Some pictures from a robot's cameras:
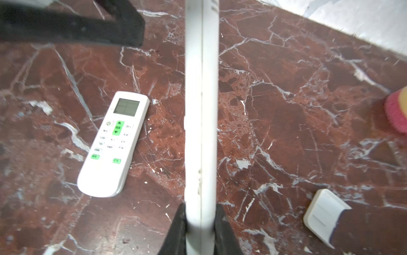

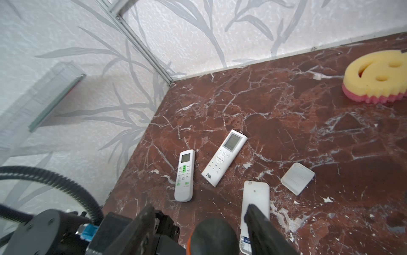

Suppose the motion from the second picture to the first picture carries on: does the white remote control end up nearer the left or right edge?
Left.
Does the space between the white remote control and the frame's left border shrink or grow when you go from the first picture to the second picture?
Grow.
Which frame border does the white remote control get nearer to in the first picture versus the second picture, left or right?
Left.
